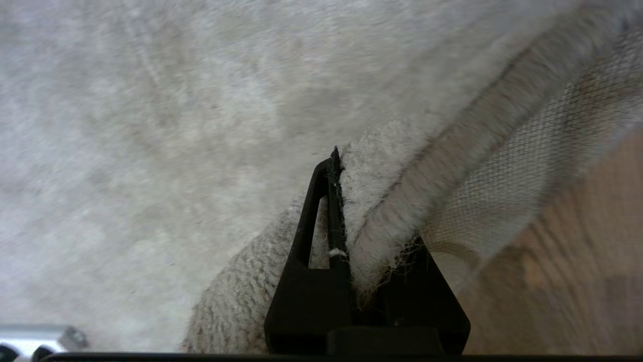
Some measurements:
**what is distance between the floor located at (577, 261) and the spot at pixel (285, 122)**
13.5 in.

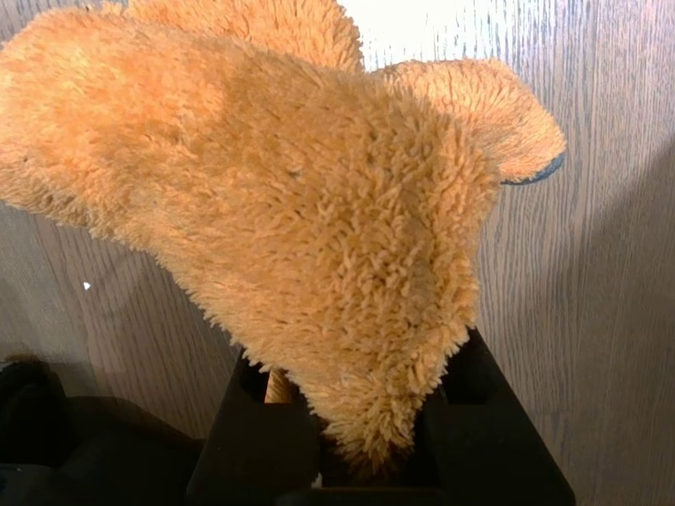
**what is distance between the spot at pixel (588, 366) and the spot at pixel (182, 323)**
16.0 in.

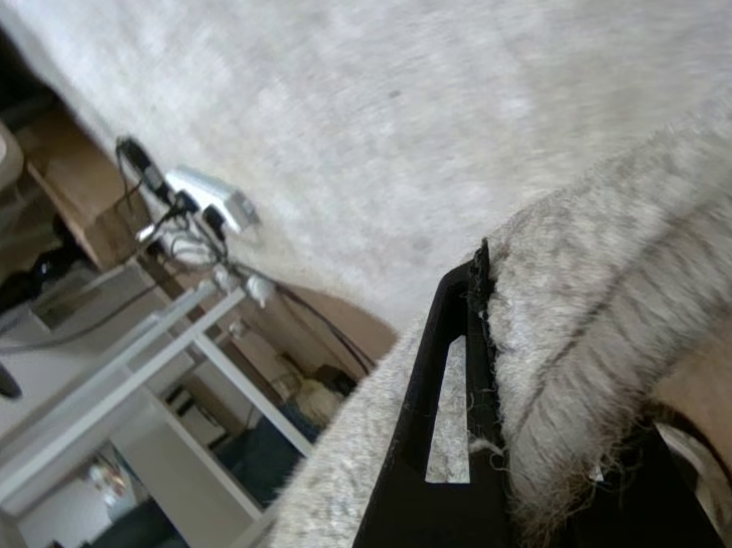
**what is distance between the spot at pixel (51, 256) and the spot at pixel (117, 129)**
29.7 in.

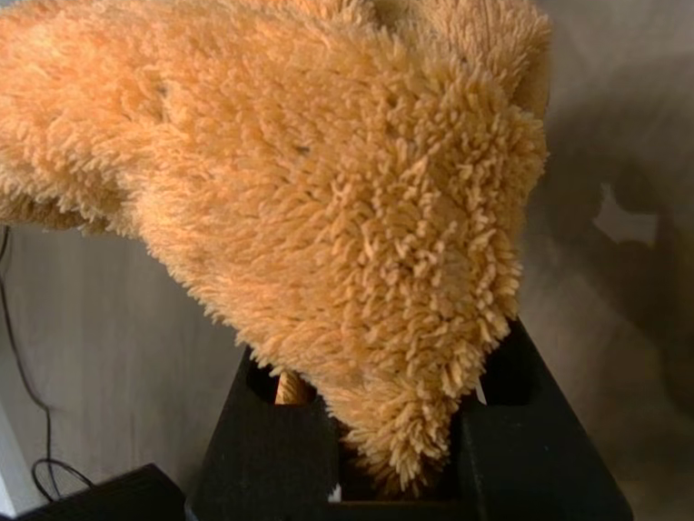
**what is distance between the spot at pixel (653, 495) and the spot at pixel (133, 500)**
14.7 in.

